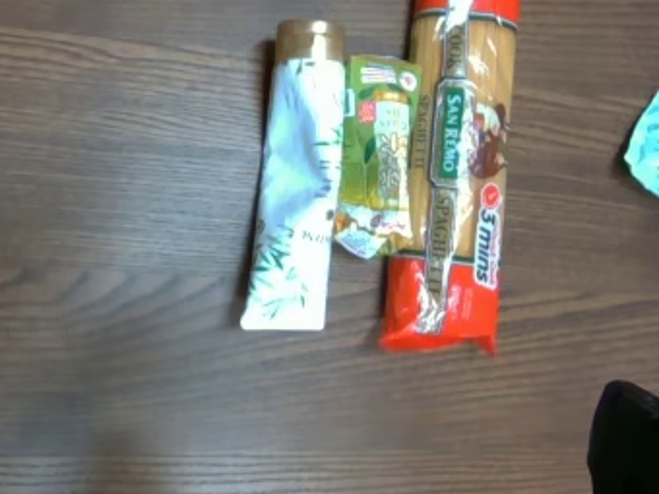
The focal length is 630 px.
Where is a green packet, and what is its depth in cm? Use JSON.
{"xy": [373, 231], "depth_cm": 42.8}
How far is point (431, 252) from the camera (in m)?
0.442
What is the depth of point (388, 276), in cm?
45.8
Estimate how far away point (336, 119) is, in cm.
41.6
